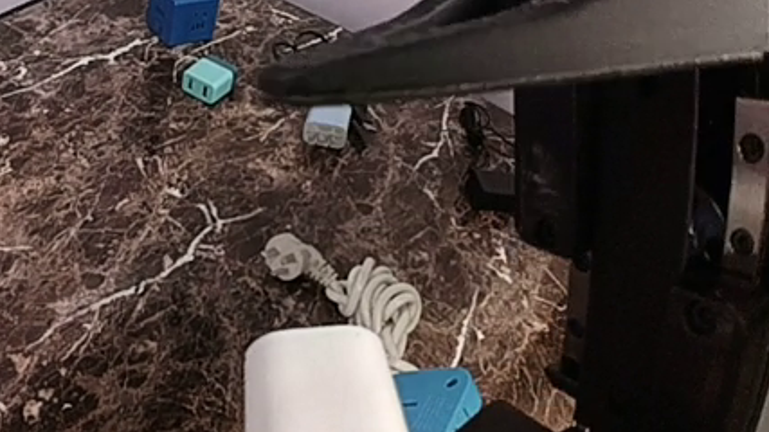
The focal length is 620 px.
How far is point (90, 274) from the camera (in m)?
0.423
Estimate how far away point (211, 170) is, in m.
0.541
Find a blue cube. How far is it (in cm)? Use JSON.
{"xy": [184, 2], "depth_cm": 64.0}
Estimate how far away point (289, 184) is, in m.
0.553
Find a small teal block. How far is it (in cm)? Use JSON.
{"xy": [208, 81], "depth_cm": 60.0}
